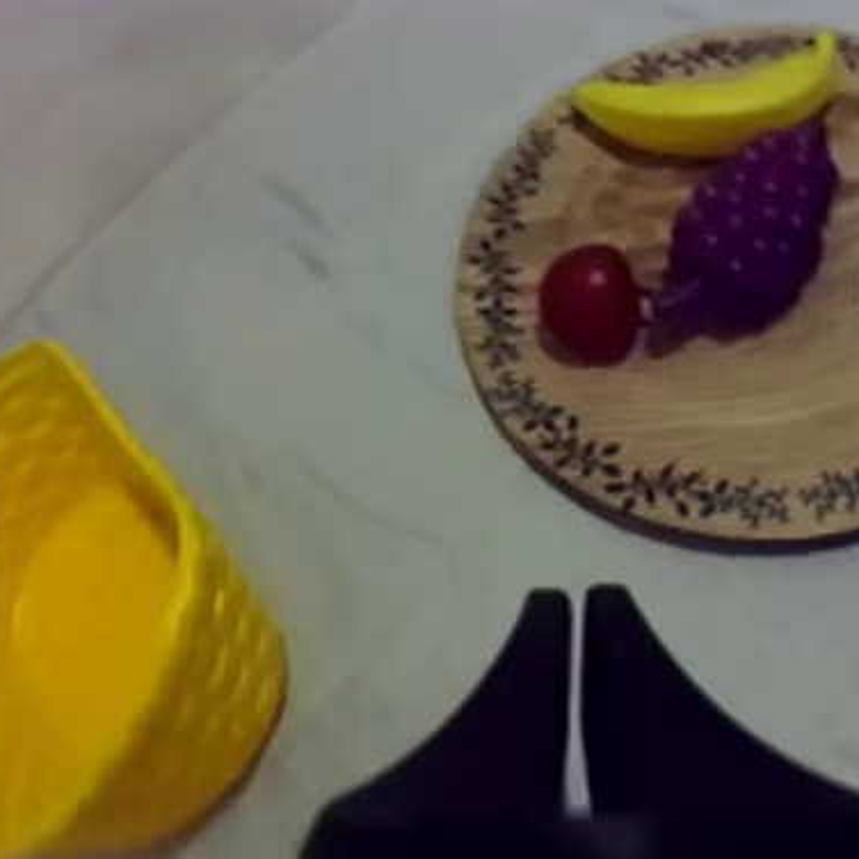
Q: Someone sees this photo reflected in a mirror. Which half, left or right, should they look at to find the banana at (x=700, y=117)?
A) right B) left
A: B)
Q: If the round wooden board at (x=784, y=437) were knocked straight sideways toward the farther of the photo's left and right edges, which edge would it head for, right or left?
A) left B) right
A: A)
Q: When the round wooden board at (x=784, y=437) is dragged toward the photo's centre, which side of it leads, left or right?
A) right B) left
A: B)
